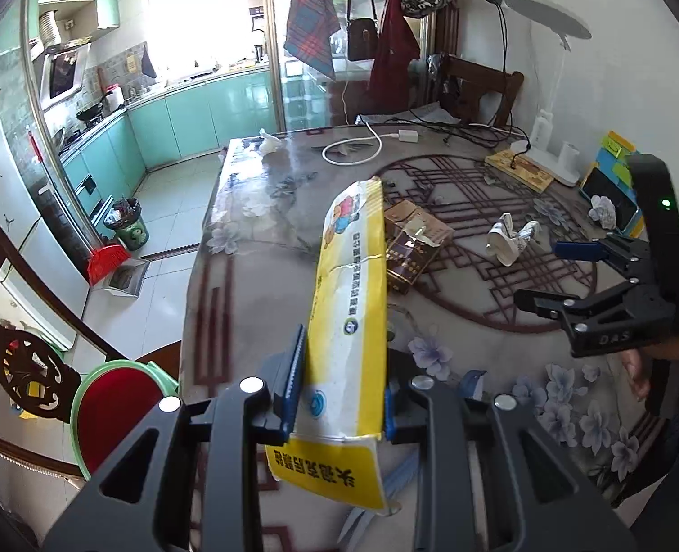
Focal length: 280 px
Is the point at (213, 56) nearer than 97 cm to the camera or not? No.
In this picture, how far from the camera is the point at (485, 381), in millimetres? 232 mm.
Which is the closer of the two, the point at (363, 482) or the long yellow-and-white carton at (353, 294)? The point at (363, 482).
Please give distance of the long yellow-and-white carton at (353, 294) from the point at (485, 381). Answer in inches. 8 in.
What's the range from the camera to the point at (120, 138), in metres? 1.61 m.
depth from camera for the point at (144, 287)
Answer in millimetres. 1271 mm.
